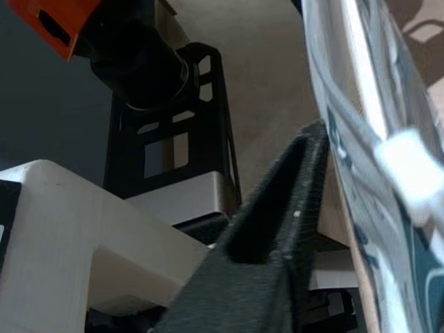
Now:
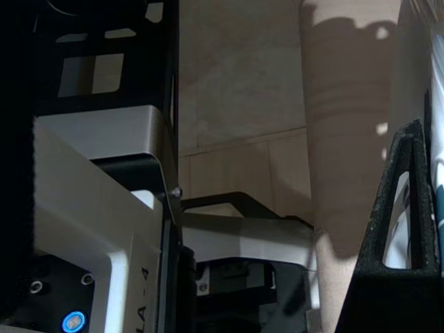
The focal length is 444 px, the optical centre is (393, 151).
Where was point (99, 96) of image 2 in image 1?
[174, 171]
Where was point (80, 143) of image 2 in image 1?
[163, 213]
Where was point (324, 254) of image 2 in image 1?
[358, 271]
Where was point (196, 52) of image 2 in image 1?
[254, 110]
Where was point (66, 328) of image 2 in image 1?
out of view
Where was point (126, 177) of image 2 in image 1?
[203, 234]
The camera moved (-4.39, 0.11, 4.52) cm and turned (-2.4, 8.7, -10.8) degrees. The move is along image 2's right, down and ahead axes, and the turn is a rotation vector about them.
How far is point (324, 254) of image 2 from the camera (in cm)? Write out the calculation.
Same point in image 1: (358, 271)
Lens distortion: small
Without the rotation = (358, 271) rotated by (2.4, -8.7, 10.8) degrees = (269, 239)
Disparity in x = 269 - 324 = -55 px
Pixels from centre = 269 - 393 = -124 px
Depth = (focal length * move right - pixels from centre * move ahead) / disparity = (444 * (-4.39) - (-124) * 4.52) / (-55) = (-1949.16 - (-560.48)) / (-55) = -1388.68 / (-55) = 25.2 cm
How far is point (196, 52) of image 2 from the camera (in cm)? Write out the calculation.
Same point in image 1: (254, 110)
Lens distortion: small
Without the rotation = (254, 110) rotated by (2.4, -8.7, 10.8) degrees = (188, 54)
Disparity in x = 188 - 196 = -8 px, too small to triangulate
Estimated depth ≈ 129.2 cm
